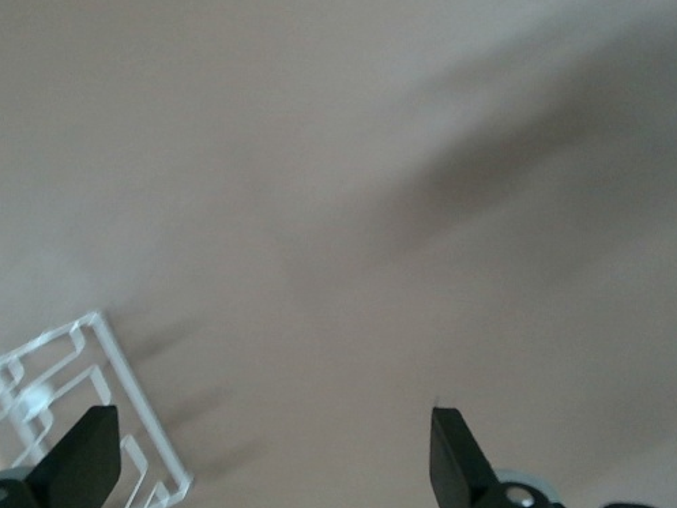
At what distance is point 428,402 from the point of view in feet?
2.051

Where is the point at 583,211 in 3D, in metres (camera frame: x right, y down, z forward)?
(0.284, -0.049, 0.628)

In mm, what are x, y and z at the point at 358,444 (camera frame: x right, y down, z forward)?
(23, 221, 620)

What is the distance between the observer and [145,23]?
0.561 metres

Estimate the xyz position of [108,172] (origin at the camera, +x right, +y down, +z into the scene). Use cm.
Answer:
(-25.6, -9.1, 56.9)

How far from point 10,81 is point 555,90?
0.612 m

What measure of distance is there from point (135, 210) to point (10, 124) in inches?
6.53

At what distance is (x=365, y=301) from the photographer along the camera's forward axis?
60.9cm

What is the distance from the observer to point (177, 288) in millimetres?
586

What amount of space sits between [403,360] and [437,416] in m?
0.479

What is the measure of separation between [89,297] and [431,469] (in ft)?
1.706

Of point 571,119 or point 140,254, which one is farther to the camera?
point 571,119

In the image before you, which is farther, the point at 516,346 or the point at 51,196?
the point at 516,346

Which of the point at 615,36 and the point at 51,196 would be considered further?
the point at 615,36

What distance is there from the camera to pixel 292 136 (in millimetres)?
587

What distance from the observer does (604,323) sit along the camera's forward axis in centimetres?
64.0

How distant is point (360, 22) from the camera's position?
58.5 cm

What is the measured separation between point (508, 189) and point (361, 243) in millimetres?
181

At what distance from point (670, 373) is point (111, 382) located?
0.656 m

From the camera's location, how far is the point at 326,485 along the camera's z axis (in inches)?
24.41

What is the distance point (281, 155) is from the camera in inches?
23.11
